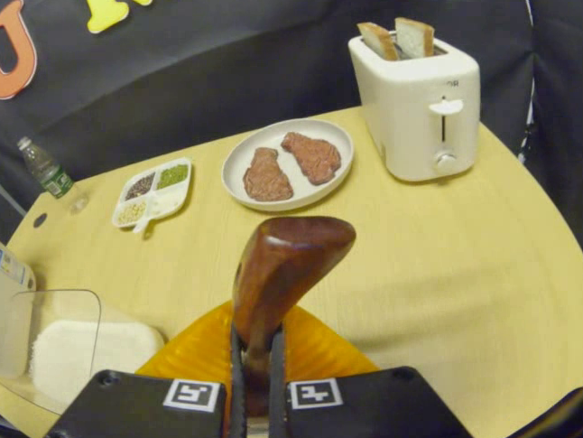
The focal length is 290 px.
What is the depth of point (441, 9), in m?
0.405
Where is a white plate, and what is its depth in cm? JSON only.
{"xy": [316, 129], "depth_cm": 44.7}
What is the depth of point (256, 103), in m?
0.613
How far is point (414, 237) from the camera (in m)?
0.267
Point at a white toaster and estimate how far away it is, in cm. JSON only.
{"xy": [416, 90], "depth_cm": 23.0}
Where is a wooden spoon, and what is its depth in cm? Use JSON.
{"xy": [300, 244], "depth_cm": 7.8}
